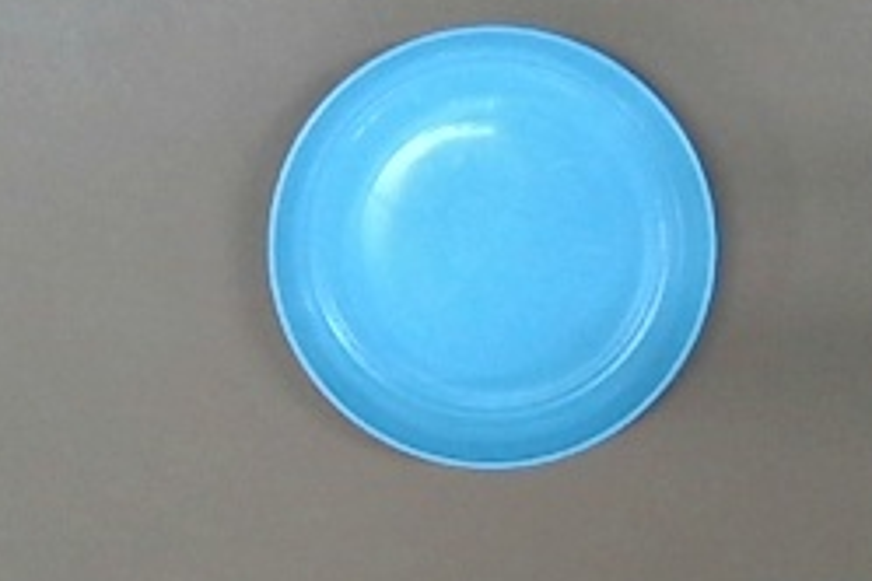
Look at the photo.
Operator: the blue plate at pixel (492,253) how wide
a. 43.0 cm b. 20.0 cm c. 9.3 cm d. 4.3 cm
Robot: b
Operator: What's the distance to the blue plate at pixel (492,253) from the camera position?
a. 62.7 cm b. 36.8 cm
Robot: a
